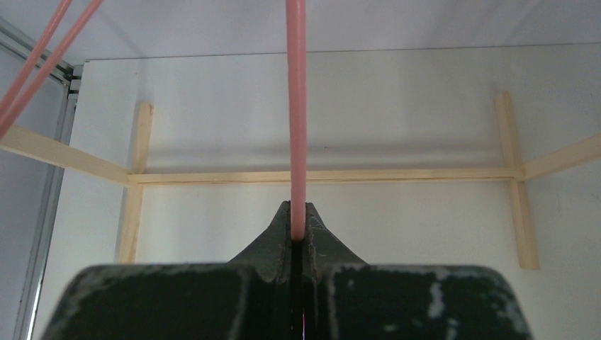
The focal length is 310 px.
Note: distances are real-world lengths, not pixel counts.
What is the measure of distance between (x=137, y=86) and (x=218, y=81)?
0.150 m

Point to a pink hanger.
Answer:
[296, 106]

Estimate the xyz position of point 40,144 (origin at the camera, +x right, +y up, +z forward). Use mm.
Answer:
(-291, 29, 335)

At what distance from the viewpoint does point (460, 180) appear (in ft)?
1.467

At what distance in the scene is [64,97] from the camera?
57.9 centimetres

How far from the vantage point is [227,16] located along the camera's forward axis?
44.8 centimetres

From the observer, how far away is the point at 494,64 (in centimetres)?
51.3

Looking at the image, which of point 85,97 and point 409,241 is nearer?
point 409,241

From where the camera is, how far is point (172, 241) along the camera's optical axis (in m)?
0.483

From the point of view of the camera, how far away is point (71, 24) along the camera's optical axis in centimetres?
45.9

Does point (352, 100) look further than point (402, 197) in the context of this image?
Yes

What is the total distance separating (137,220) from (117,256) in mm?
65

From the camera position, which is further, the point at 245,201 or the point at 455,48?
the point at 455,48

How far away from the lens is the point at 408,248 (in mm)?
455

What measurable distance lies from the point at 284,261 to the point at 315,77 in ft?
1.590

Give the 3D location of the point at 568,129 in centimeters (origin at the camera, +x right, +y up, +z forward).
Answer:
(42.3, 6.7, 48.0)

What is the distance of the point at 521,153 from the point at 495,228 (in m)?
0.128

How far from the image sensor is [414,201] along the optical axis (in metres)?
0.469
